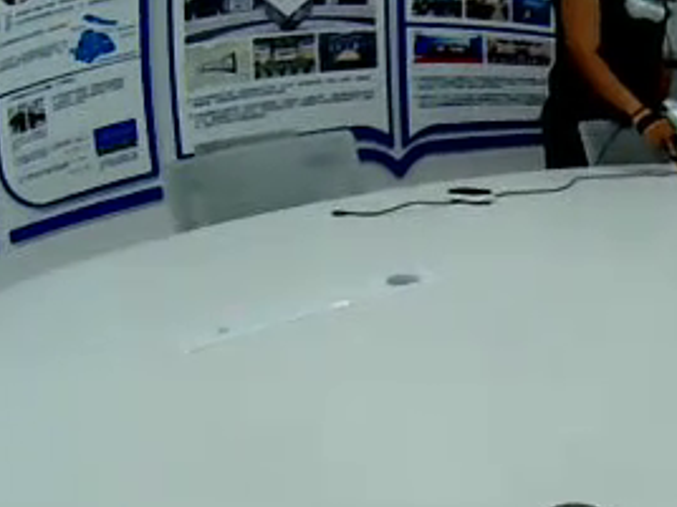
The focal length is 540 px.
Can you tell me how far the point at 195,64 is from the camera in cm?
204.0

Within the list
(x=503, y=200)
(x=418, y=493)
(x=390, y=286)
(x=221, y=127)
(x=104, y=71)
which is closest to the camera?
(x=418, y=493)

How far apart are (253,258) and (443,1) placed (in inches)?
79.88

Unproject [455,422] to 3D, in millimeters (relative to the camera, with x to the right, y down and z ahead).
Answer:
(76, 111, 333)

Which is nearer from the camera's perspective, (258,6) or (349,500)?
(349,500)

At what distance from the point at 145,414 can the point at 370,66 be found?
2144 millimetres

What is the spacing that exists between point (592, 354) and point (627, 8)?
1.430m

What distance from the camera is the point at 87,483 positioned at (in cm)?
32.8

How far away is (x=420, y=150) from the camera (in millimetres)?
2518

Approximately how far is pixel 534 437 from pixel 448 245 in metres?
0.453

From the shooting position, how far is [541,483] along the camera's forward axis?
0.262 metres

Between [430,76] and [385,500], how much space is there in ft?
7.832

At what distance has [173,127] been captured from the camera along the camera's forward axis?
81.89 inches

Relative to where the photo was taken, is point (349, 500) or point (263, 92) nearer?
point (349, 500)

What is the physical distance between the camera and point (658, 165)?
4.877ft

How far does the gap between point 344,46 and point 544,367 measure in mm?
2108

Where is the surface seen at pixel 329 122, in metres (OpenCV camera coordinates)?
(-0.059, -0.575, 2.319)

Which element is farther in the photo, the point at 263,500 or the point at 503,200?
the point at 503,200

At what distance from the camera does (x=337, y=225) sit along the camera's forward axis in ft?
3.078

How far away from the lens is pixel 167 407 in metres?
0.415

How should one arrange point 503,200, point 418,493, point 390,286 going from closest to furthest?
point 418,493 → point 390,286 → point 503,200

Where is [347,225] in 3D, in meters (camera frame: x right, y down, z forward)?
(0.014, -0.048, 0.932)

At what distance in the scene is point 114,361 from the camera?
20.29 inches
